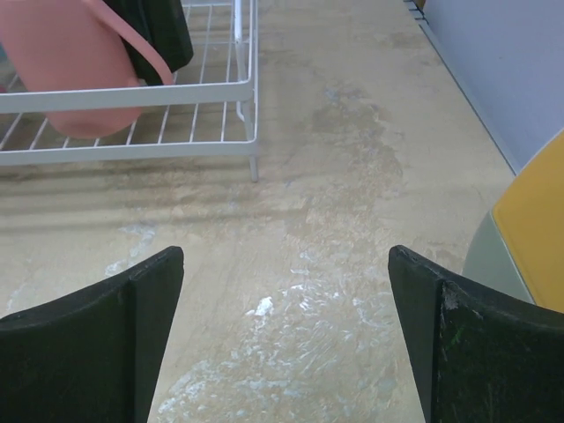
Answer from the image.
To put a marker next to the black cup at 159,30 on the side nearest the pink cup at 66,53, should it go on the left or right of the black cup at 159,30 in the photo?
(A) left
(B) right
A
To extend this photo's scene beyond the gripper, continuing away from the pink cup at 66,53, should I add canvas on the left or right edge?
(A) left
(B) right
B
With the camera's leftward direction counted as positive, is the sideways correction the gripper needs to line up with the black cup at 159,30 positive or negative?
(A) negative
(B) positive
B
